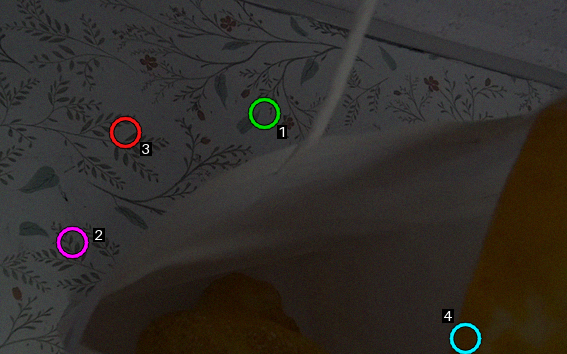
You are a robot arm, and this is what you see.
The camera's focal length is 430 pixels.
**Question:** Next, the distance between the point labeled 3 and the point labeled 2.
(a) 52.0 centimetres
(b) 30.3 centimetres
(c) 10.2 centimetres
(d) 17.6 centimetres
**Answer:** c

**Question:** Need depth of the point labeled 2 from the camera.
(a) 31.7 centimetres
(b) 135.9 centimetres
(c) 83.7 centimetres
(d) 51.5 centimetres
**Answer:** a

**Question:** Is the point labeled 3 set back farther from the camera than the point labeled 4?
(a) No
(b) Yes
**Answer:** b

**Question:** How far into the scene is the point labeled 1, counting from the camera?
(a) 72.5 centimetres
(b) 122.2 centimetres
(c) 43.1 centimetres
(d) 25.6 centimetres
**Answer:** c

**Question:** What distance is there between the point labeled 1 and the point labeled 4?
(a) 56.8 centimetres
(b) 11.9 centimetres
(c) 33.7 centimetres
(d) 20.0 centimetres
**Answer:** c

